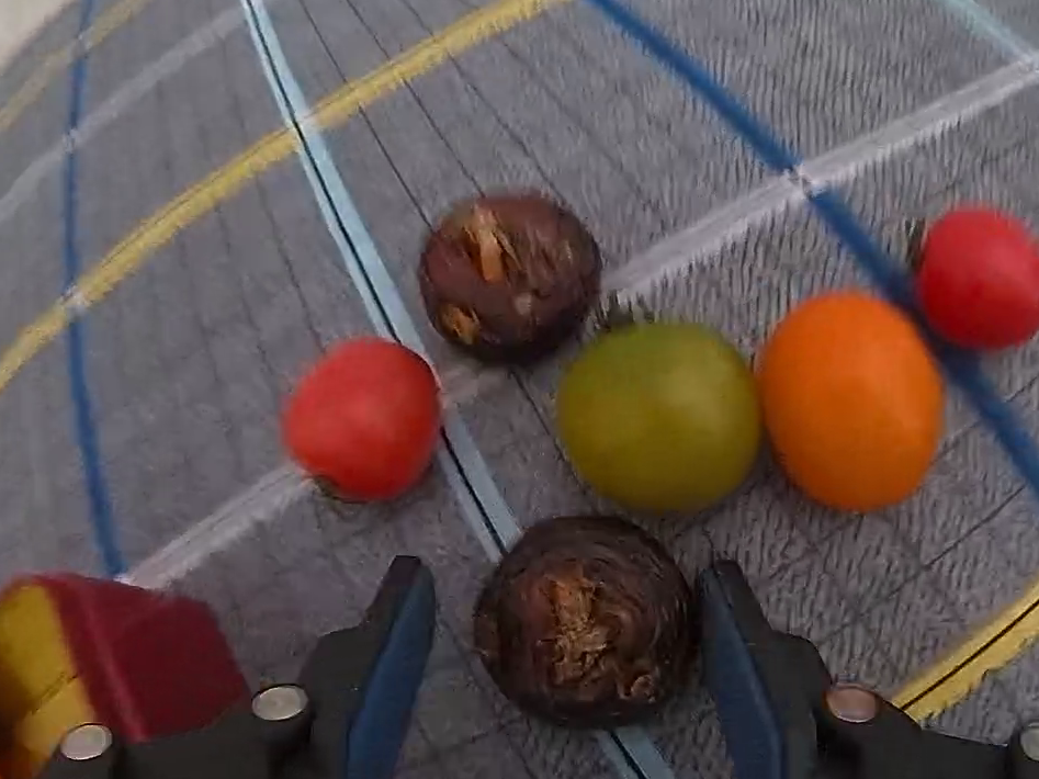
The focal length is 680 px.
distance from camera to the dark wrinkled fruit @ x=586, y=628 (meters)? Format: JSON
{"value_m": 0.106}
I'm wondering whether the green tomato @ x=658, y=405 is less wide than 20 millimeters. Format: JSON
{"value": false}
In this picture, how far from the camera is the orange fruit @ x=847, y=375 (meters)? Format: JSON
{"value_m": 0.105}
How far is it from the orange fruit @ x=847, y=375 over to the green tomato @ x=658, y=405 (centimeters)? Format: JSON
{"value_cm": 3.2}
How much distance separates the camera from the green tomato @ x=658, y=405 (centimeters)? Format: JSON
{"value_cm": 10.9}
